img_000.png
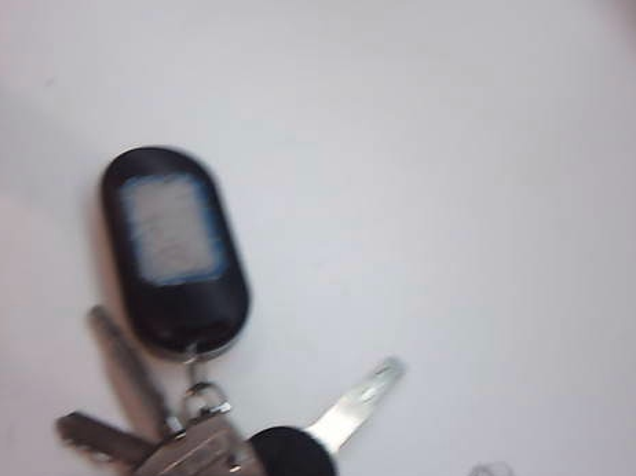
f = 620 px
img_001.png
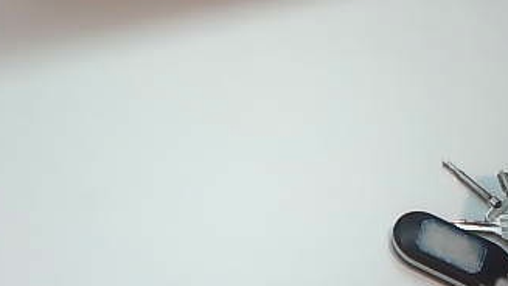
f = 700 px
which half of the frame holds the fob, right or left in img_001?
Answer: Right.
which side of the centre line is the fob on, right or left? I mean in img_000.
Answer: Left.
